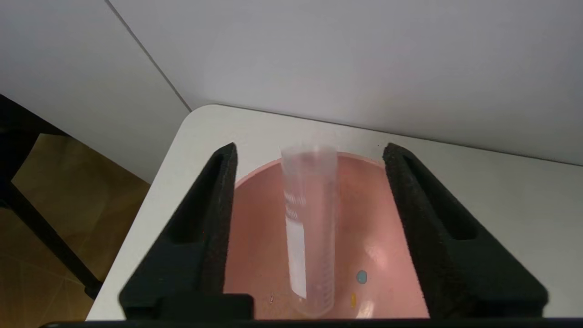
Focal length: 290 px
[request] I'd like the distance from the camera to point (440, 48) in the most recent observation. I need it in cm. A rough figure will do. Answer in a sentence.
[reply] The estimated depth of point (440, 48) in the most recent observation from the camera is 17 cm.
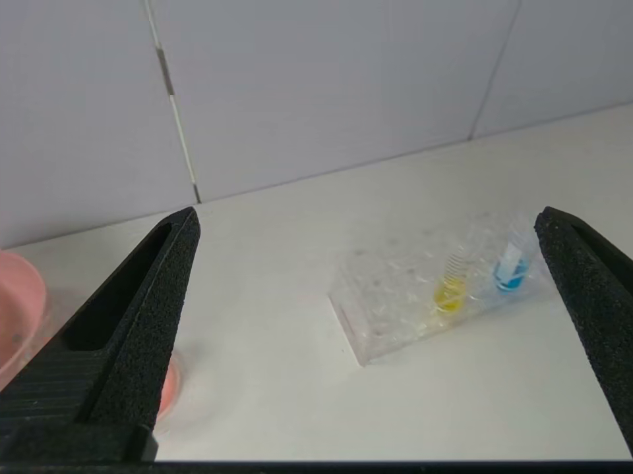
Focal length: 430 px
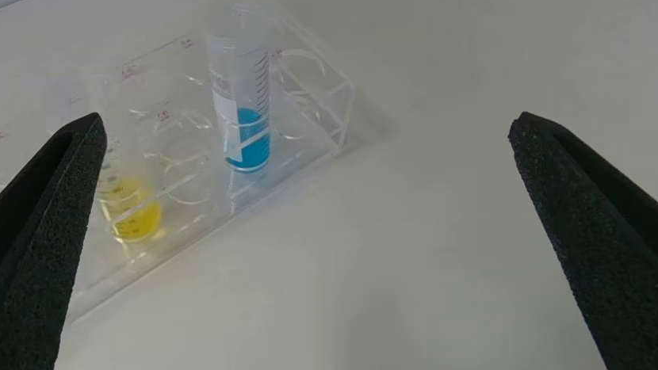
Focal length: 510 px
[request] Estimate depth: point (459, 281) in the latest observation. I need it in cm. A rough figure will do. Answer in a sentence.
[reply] The image puts point (459, 281) in the latest observation at a depth of 32 cm.
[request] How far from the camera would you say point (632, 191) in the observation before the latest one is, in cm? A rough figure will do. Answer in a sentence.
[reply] The estimated depth of point (632, 191) in the observation before the latest one from the camera is 58 cm.
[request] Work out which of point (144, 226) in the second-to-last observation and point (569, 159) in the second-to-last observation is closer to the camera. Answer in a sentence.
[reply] Measured from the camera, the closer of point (144, 226) in the second-to-last observation and point (569, 159) in the second-to-last observation is point (144, 226) in the second-to-last observation.
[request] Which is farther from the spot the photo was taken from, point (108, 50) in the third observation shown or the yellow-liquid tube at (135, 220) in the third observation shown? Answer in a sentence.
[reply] Comparing point (108, 50) in the third observation shown with the yellow-liquid tube at (135, 220) in the third observation shown, the object at greater depth is point (108, 50) in the third observation shown.
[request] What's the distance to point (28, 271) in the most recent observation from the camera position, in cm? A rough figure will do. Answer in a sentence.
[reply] Measured from the camera, point (28, 271) in the most recent observation is 8 cm away.
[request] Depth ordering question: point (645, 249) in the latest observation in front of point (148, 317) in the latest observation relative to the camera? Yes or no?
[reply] yes
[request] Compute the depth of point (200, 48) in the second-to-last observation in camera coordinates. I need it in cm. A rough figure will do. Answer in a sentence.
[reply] The range from the camera to point (200, 48) in the second-to-last observation is 39 cm.
